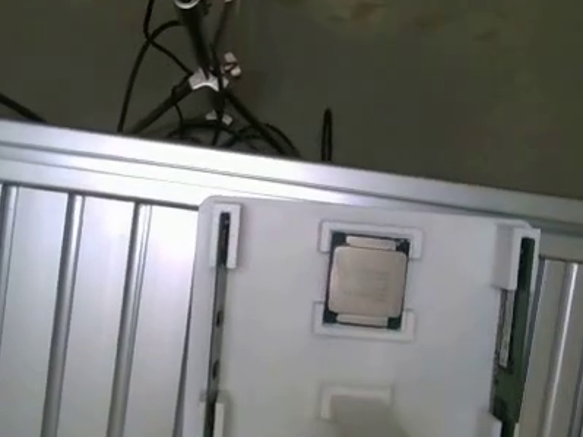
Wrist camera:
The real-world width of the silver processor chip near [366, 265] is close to 4.3 cm.
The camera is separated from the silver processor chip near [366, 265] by 32.4 cm.
